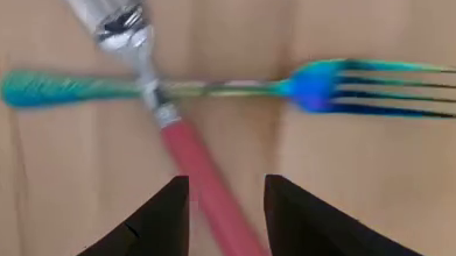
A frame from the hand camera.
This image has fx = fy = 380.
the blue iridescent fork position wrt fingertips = 4.8 cm to the right, 1.4 cm up and 6.8 cm forward.
